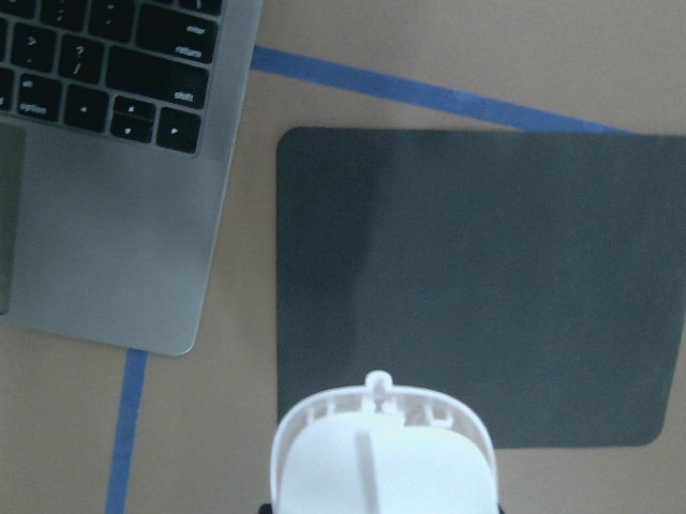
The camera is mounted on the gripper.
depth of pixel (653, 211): 24.1 cm.
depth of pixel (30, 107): 21.0 cm.
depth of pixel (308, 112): 22.1 cm.
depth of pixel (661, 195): 23.9 cm.
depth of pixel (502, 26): 21.7 cm.
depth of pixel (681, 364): 26.3 cm.
